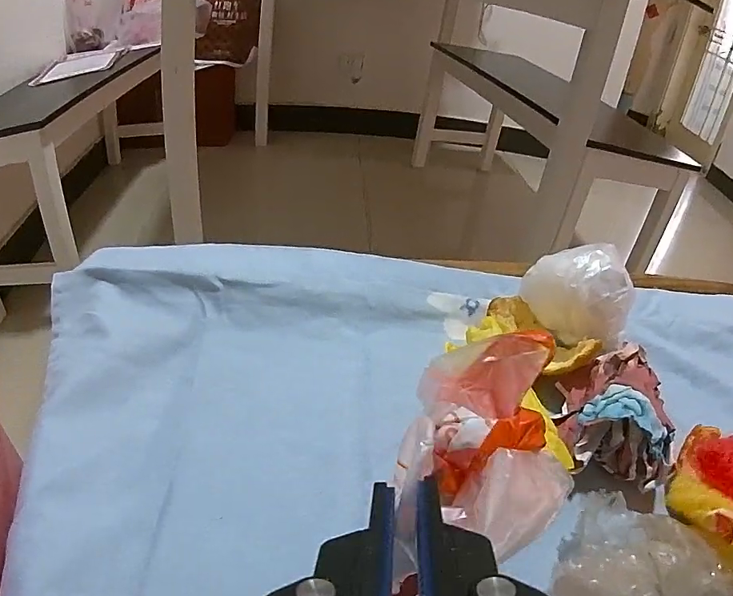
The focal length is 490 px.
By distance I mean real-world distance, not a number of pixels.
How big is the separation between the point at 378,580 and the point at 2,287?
1257 mm

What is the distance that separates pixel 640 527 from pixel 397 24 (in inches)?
72.32

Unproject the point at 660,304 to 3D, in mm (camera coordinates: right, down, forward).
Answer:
(214, -2, 316)

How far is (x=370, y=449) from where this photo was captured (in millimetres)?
209

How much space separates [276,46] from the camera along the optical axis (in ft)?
5.32

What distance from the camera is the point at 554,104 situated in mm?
928

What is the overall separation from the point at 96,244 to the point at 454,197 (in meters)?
1.07

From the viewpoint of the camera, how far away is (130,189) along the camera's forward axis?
4.609 ft

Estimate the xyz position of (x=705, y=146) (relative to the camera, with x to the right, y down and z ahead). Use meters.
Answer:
(2.109, -1.053, 2.508)

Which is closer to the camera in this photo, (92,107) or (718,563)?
(718,563)

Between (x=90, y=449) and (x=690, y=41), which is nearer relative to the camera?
(x=90, y=449)

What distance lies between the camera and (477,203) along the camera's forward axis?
1.53 m

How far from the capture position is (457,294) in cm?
28.8

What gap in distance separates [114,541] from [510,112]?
1.10 meters

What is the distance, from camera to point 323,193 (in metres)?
1.46

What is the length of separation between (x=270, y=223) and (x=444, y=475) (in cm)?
123.6

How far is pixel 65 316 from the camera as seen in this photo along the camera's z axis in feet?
0.80

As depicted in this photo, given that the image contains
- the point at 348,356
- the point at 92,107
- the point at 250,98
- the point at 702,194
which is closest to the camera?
the point at 348,356

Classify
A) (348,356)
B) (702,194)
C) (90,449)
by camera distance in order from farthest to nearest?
(702,194), (348,356), (90,449)

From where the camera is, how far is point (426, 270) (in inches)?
11.78

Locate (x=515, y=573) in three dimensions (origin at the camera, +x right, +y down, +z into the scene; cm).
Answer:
(5.8, 10.7, 16.6)

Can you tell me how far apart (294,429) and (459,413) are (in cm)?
10.0

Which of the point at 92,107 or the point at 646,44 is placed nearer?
the point at 92,107
